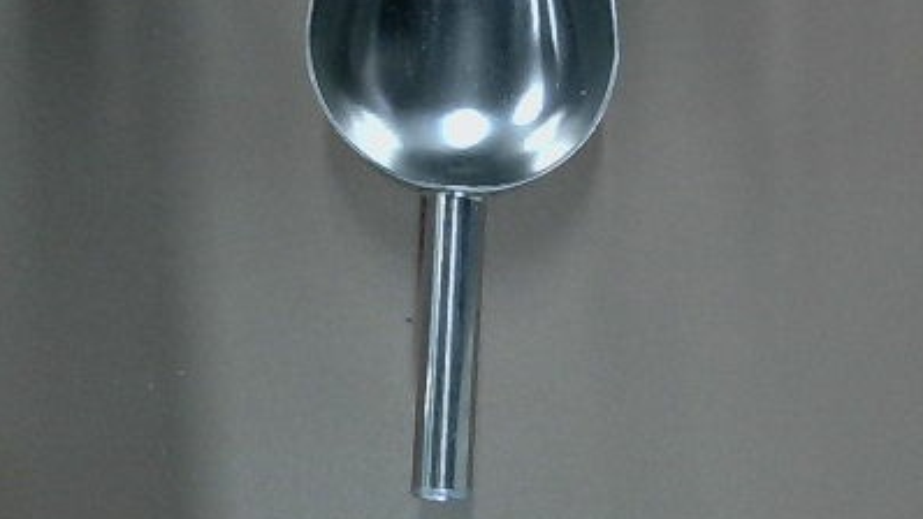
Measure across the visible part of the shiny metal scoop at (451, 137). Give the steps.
Real size ~ 7.7 cm
Endpoints: (342, 137), (590, 137)
Size in pixels = 590 - 342 = 248 px
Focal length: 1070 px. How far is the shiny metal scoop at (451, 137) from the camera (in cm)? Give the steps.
Distance from the camera = focal length * real size / size in pixels = 1070 * 7.7 / 248 = 33.2 cm
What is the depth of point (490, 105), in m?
0.340
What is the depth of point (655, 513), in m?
0.386
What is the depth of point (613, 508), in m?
0.385
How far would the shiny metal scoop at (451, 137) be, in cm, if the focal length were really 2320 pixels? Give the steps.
Distance from the camera = focal length * real size / size in pixels = 2320 * 7.7 / 248 = 72.0 cm
